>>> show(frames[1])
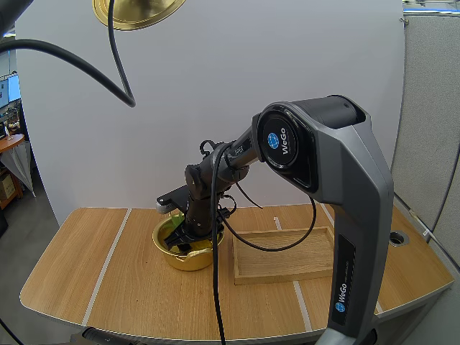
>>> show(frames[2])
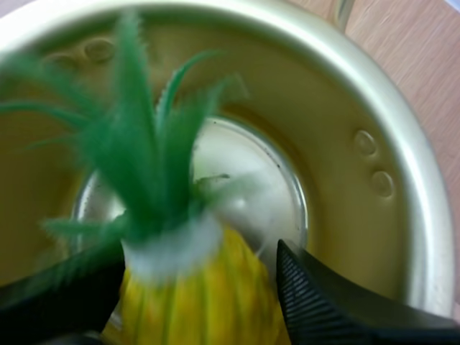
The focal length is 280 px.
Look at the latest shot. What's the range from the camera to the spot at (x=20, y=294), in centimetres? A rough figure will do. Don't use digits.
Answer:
seven centimetres
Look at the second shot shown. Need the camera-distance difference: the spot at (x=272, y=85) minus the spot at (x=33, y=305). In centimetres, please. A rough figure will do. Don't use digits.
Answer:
four centimetres
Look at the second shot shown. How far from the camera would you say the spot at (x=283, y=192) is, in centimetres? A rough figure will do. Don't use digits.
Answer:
fifteen centimetres
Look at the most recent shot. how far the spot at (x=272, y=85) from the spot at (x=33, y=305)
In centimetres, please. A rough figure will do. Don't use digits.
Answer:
ten centimetres
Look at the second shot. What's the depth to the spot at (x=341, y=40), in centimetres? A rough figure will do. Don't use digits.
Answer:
eight centimetres
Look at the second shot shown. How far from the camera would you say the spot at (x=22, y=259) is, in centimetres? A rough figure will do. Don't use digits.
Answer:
twelve centimetres
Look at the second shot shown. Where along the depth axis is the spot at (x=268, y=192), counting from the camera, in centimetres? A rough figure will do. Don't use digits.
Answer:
fifteen centimetres
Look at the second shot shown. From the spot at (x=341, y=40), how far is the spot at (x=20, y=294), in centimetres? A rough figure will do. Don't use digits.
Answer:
eleven centimetres
